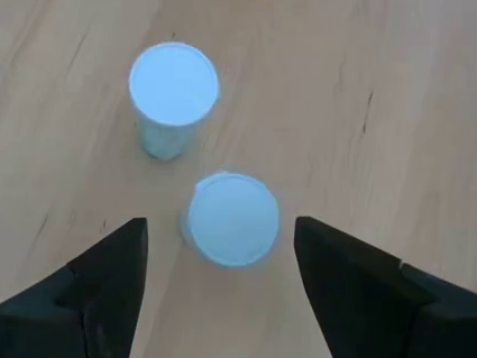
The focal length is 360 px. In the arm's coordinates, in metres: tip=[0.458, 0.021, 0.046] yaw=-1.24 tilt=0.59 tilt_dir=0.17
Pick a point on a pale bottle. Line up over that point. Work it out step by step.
Pale bottle: at (231, 219)
Going straight down, the gripper lands at: (228, 237)
Gap right in the picture ≈ -0.001 m
Gap up in the picture ≈ 0.004 m
Picture right, in the arm's axes = (cos(yaw), sin(yaw)) = (cos(-1.24), sin(-1.24)) = (0.325, -0.946)
Picture up, in the arm's axes = (-sin(yaw), cos(yaw)) = (0.946, 0.325)
Move = gap right * picture right + gap up * picture up = -0.001 * (0.325, -0.946) + 0.004 * (0.946, 0.325) = (0.003, 0.002) m
New position = tip + move = (0.458, 0.021) + (0.003, 0.002) = (0.461, 0.023) m
Length of the move = sqrt(0.003^2 + 0.002^2) = 0.004 m
Lined up before the move (within 0.02 m)? 0.004 < 0.02, so yes
